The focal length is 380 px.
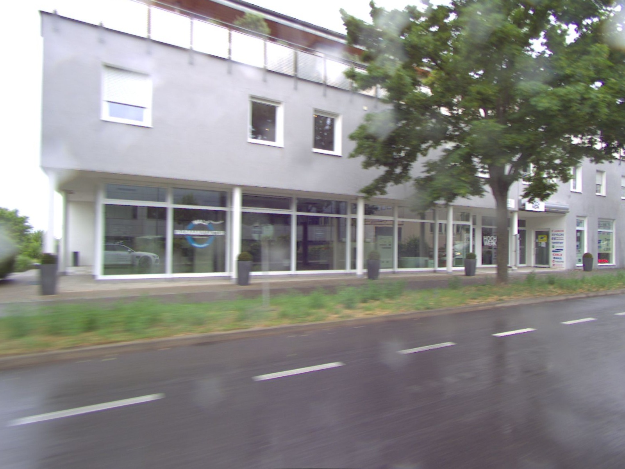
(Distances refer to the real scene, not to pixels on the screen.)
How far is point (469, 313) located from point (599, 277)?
8.43 meters

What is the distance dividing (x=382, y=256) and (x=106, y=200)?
11.7 m

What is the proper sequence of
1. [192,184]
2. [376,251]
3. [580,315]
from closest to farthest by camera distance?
[580,315] → [192,184] → [376,251]

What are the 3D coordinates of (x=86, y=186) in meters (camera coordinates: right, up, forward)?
(-8.42, 1.71, 14.49)

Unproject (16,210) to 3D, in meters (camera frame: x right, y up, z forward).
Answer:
(-30.03, 2.32, 39.57)

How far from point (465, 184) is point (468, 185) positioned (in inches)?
29.1

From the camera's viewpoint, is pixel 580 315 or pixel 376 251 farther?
pixel 376 251

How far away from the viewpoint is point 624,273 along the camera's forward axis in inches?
591

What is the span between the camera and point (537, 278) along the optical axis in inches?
437

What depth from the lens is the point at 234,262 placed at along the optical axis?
12704 mm

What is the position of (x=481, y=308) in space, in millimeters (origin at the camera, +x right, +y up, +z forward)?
(3535, -1473, 7952)

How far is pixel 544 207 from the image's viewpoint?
2129 cm

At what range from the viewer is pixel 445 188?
28.9 feet

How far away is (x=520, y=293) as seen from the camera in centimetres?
937

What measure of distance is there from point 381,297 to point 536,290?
4399 mm

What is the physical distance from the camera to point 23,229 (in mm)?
40667

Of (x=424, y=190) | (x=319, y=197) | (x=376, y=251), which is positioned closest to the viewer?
(x=424, y=190)

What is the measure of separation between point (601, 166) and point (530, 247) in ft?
22.7

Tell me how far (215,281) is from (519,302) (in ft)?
27.8

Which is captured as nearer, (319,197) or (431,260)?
(319,197)

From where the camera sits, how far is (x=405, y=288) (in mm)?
10227

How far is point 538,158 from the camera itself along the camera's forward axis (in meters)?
12.9
